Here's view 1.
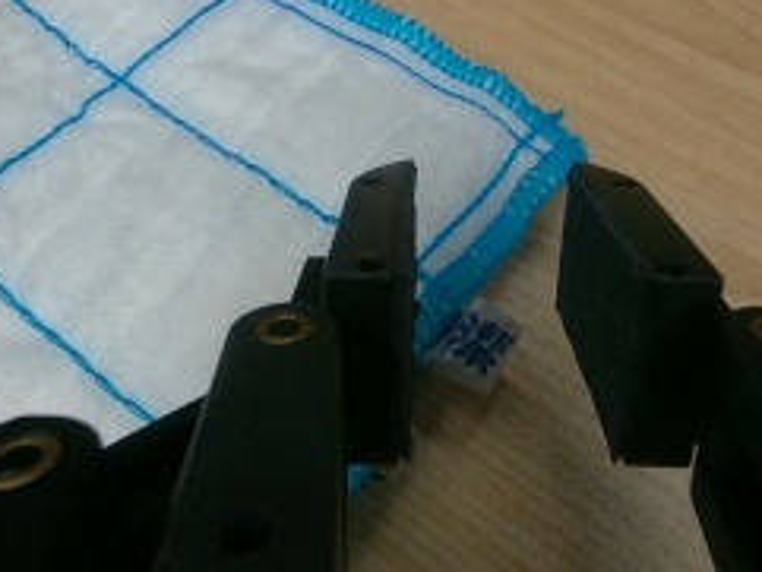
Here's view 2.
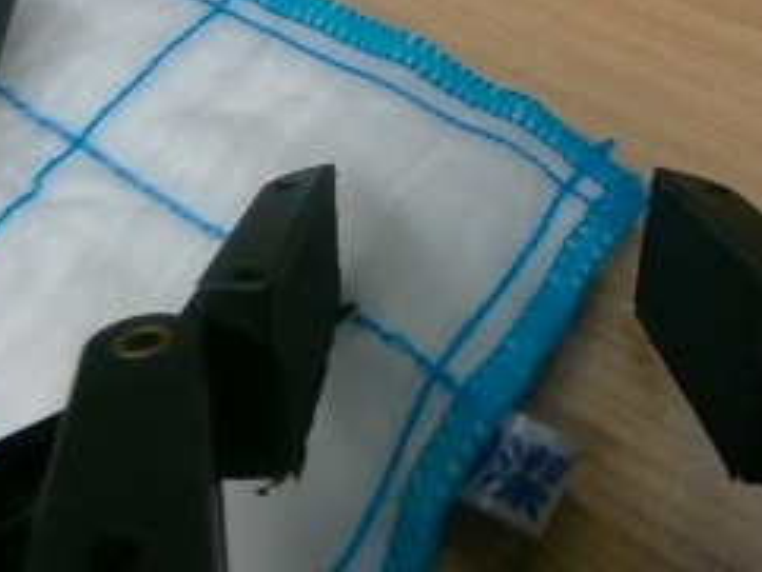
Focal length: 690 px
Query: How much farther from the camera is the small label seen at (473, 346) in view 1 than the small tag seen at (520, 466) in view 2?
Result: 0.025 metres
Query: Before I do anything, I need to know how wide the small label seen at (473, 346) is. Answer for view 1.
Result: 0.012 metres
